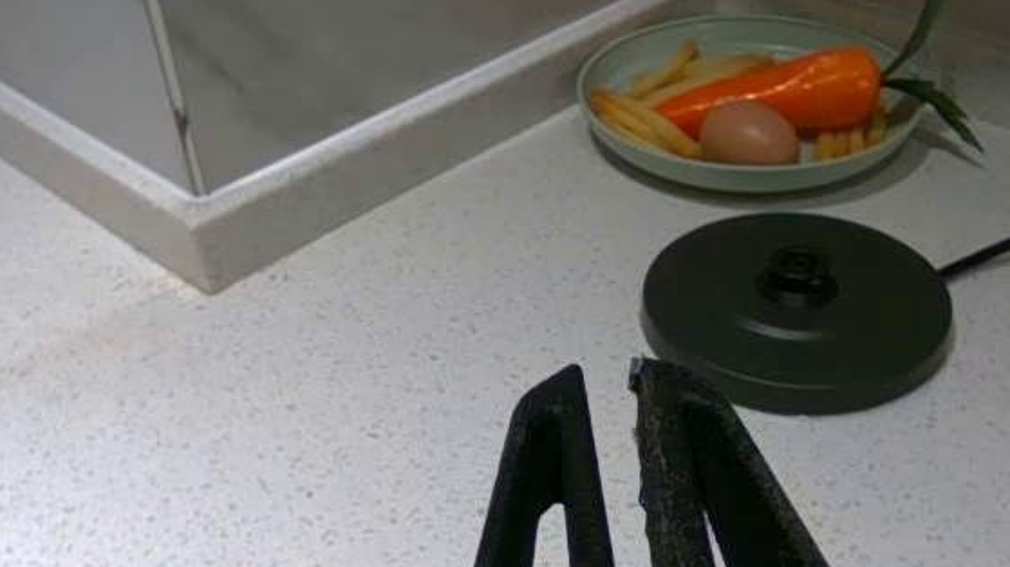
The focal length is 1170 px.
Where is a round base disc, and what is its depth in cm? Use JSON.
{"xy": [794, 298], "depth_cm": 52.4}
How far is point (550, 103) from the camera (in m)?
0.699
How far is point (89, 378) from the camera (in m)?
0.535
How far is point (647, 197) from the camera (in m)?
0.633
